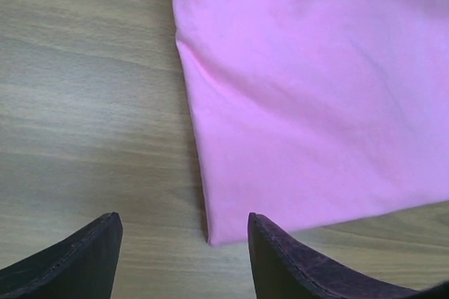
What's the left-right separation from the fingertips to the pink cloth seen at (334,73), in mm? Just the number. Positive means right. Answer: 100
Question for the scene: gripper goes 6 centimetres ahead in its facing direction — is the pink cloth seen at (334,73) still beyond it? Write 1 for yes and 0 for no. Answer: 1
